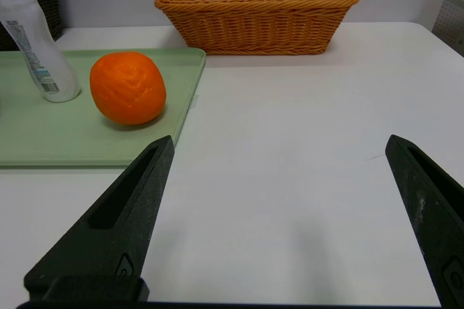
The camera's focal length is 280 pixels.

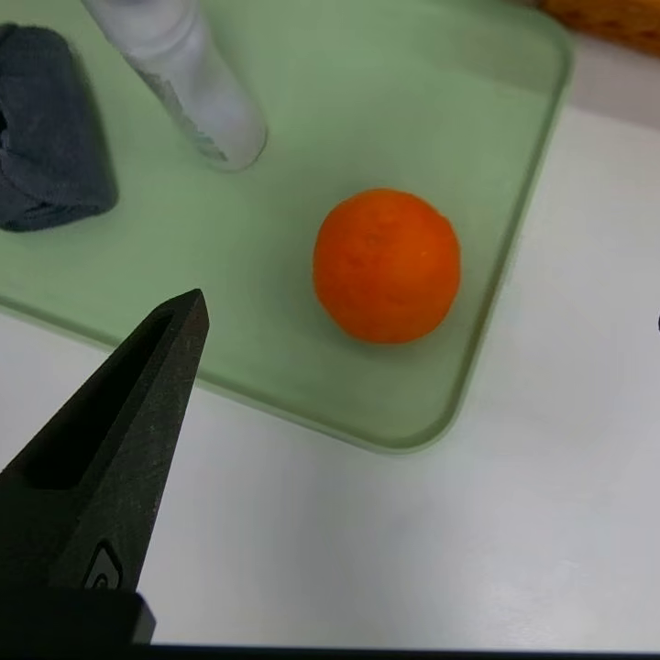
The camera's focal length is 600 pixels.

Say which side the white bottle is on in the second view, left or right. left
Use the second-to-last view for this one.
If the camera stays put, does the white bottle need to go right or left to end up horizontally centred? right
